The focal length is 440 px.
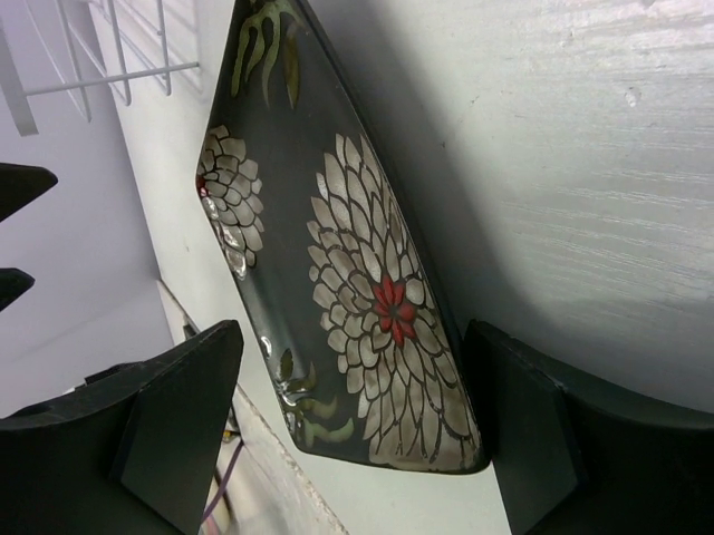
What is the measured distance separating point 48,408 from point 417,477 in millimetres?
166

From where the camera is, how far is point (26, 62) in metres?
0.64

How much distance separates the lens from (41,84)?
2.151 ft

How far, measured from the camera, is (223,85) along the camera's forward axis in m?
0.18

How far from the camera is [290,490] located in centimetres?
42.2

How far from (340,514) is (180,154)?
0.32 metres

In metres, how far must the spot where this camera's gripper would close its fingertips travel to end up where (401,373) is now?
0.02

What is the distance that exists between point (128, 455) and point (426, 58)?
0.383ft

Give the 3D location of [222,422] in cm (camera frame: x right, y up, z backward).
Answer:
(-3.8, -4.5, -12.6)

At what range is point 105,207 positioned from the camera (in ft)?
2.47

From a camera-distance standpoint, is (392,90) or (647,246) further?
(392,90)

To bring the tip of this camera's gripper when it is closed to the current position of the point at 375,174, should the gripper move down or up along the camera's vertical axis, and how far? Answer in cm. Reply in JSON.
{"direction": "up", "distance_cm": 4.8}

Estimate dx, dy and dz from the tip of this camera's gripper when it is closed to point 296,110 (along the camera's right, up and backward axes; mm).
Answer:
(-20, 75, -4)

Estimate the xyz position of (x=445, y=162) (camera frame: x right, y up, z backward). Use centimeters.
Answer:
(2.7, 3.0, -12.6)

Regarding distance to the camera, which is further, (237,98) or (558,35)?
(237,98)

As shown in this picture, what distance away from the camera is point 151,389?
86mm

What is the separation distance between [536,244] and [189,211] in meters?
0.38

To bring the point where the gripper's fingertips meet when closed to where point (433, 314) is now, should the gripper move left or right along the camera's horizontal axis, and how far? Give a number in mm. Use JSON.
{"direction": "right", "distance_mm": 23}

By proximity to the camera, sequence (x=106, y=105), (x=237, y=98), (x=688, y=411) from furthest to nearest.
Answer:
(x=106, y=105)
(x=237, y=98)
(x=688, y=411)

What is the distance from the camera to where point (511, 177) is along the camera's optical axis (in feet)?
0.36

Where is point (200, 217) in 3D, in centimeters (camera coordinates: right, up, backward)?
(-13.8, 4.3, -39.7)

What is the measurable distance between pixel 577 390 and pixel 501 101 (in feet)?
0.22

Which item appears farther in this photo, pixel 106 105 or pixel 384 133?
pixel 106 105

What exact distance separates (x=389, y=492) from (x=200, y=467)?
15.1cm

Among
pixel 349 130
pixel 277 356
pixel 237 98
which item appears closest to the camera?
pixel 349 130

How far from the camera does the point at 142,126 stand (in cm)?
50.5

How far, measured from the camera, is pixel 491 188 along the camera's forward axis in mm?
116
